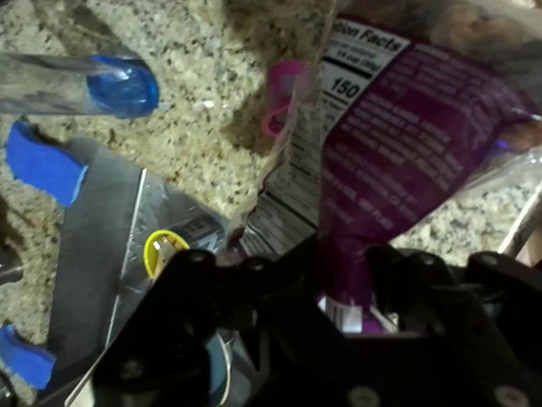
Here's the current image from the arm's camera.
Who's closer to the camera, the point at (508, 375) or the point at (422, 266)?
=> Weighing the point at (508, 375) against the point at (422, 266) for camera distance, the nearer is the point at (508, 375).
Can you measure the point at (52, 361) to the point at (518, 267)? (in metres)
=> The point at (52, 361) and the point at (518, 267) sit about 0.700 m from each other.
State how much farther from the camera the point at (42, 43) is than the point at (456, 157). (in metres)
=> With the point at (456, 157) set to zero depth, the point at (42, 43) sits at 0.349 m.
Let me know the depth of the point at (518, 267). (in metres)
=> As far as I can tell, the point at (518, 267) is 0.125 m from the camera.
What's the range from the camera to the point at (52, 361)? (in metres)
=> The scene depth at the point at (52, 361) is 0.641 m.
